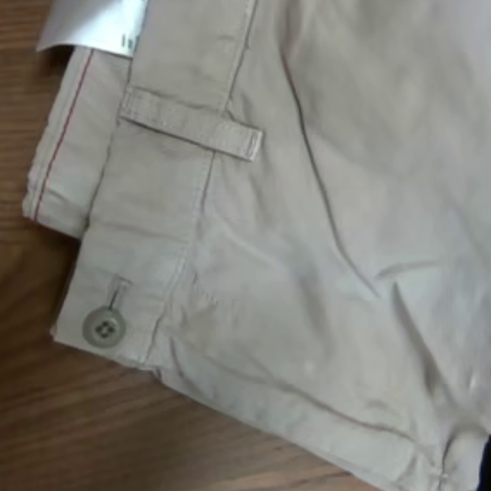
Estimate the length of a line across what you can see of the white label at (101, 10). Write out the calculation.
True size ≈ 4.3 cm
Opposite edges: (51, 7), (144, 13)
Apparent size = √((144 - 51)² + (13 - 7)²) = 93 px
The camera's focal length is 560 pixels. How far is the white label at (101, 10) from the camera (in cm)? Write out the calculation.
Distance from the camera = focal length × true size / apparent size = 560 × 4.3 / 93 = 25.9 cm
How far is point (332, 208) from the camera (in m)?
0.259
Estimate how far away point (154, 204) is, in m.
0.251
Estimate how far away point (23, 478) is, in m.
0.250
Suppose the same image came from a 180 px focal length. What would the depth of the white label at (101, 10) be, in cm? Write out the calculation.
Distance from the camera = focal length × true size / apparent size = 180 × 4.3 / 93 = 8.3 cm
